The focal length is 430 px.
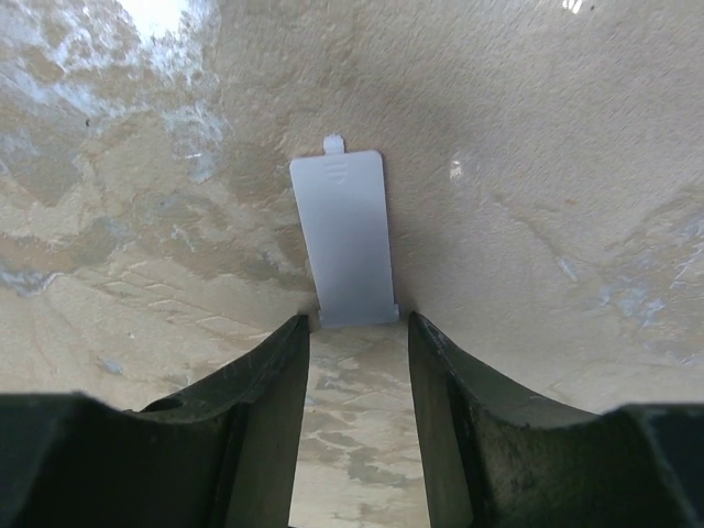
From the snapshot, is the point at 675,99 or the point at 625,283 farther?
the point at 625,283

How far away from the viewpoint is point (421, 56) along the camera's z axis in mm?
97

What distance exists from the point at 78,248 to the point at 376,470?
0.546 ft

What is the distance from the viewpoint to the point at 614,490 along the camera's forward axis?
34 mm

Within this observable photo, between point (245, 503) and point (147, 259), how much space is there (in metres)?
0.087

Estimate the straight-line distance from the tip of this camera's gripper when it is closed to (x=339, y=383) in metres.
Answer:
0.036

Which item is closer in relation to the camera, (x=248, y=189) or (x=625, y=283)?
(x=248, y=189)

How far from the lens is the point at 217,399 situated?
7.5cm

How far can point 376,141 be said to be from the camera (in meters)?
0.110

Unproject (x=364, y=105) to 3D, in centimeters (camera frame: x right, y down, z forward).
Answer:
(0.1, -4.0, 10.4)

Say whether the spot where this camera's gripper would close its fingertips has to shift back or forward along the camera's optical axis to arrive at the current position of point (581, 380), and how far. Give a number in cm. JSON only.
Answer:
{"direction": "forward", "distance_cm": 2.2}

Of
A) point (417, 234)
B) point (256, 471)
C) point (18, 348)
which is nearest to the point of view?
point (256, 471)

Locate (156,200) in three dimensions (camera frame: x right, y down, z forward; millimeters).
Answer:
(-57, -20, 120)

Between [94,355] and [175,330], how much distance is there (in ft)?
0.121

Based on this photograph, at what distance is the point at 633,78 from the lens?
0.100m

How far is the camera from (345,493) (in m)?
0.232

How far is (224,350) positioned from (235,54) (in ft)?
0.336

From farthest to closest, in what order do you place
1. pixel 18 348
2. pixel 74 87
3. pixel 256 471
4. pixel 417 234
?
1. pixel 18 348
2. pixel 417 234
3. pixel 74 87
4. pixel 256 471

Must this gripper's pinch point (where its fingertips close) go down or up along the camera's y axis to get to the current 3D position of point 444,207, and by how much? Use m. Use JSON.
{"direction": "up", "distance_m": 0.036}

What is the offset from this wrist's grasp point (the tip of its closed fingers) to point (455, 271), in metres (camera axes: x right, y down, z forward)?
(0.031, -0.018, -0.013)

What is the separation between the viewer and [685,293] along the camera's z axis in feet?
0.468

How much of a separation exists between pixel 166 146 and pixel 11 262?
0.070 meters

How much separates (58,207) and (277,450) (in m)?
0.092

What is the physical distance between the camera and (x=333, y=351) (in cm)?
16.0

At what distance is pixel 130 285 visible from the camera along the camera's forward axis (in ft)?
0.457

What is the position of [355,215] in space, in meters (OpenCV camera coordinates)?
(-0.001, -0.016, 0.122)
